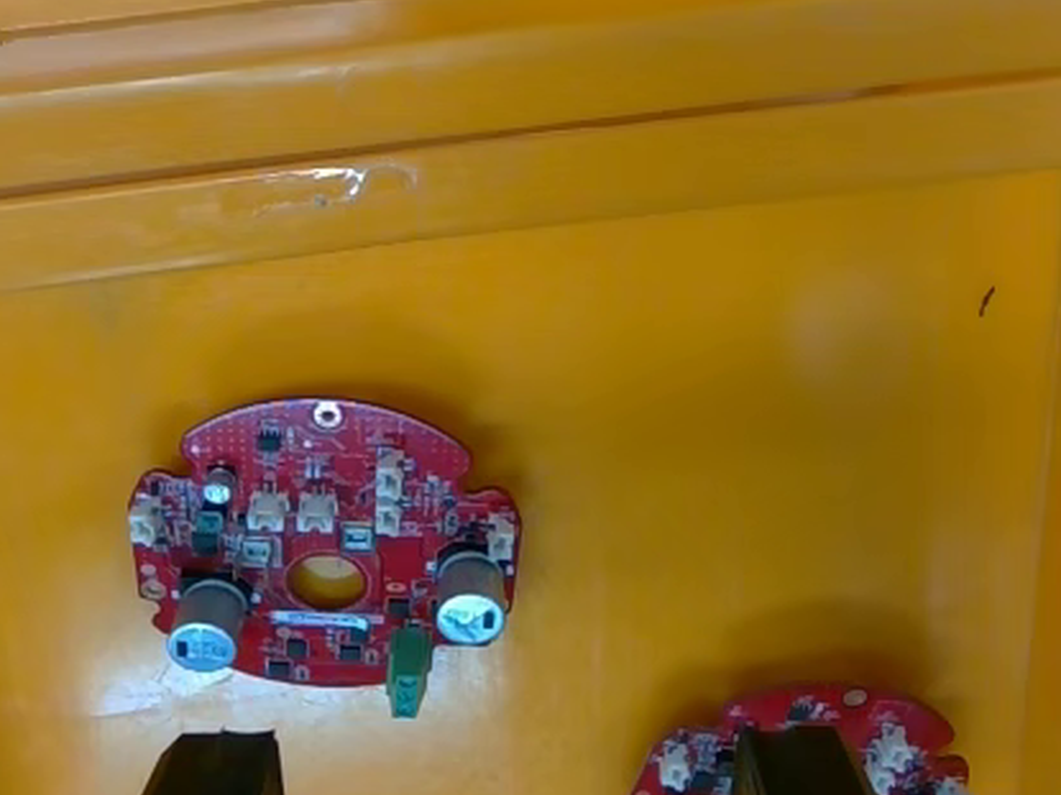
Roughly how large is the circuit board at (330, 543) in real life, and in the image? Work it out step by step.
Actual size ~ 8.9 cm
Edge pixels: (134, 543), (517, 543)
Size in the image = 517 - 134 = 383 px
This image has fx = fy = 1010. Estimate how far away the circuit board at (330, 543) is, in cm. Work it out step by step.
Depth = focal length * actual size / size in the image = 1010 * 8.9 / 383 = 23.5 cm
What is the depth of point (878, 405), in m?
0.247
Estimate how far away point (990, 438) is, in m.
0.252
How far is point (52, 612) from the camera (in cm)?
25.4
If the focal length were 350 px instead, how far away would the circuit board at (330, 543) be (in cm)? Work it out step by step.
Depth = focal length * actual size / size in the image = 350 * 8.9 / 383 = 8.1 cm
